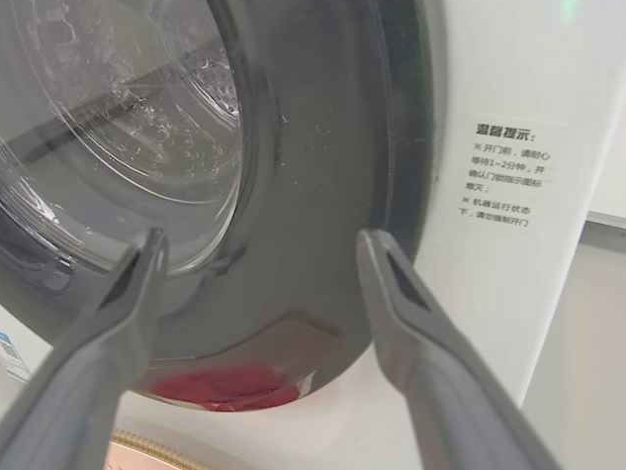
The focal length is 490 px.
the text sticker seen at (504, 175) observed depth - 20.9 cm
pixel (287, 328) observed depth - 25.4 cm
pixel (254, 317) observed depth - 26.3 cm
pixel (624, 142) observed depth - 73.2 cm
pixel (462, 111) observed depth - 19.9 cm
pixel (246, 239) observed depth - 24.1 cm
